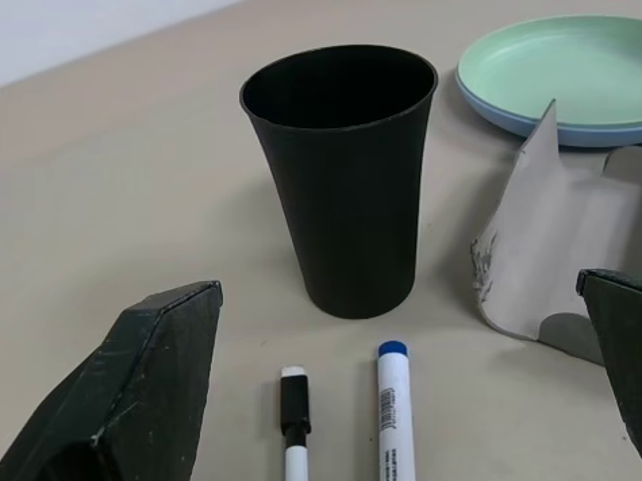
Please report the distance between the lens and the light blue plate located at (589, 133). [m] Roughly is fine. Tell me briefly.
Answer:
Looks like 0.32 metres.
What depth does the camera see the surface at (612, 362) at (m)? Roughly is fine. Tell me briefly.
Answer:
Roughly 0.09 metres.
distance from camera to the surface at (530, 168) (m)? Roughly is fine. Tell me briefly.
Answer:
About 0.27 metres from the camera.
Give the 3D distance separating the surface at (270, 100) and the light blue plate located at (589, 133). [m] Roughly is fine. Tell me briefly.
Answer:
Around 0.21 metres, point to point.
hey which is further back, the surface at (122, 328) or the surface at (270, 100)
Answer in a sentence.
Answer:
I'd go with the surface at (270, 100).
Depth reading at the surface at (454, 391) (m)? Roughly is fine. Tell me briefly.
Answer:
0.22 metres, roughly.
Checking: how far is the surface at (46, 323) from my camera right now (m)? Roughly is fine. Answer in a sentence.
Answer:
I'd say 0.28 metres.
